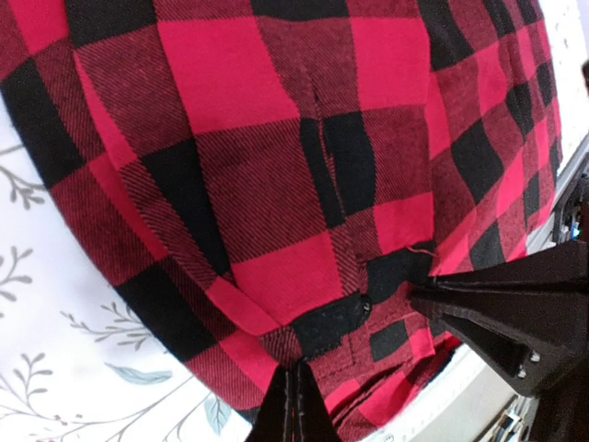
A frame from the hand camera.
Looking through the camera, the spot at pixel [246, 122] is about 8.5 centimeters away.
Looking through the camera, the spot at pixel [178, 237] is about 8.3 centimeters away.
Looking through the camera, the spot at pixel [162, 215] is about 8.1 centimeters away.
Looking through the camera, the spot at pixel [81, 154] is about 7.8 centimeters away.
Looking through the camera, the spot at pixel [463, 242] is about 17.1 centimeters away.
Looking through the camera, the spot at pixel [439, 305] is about 11.9 centimeters away.
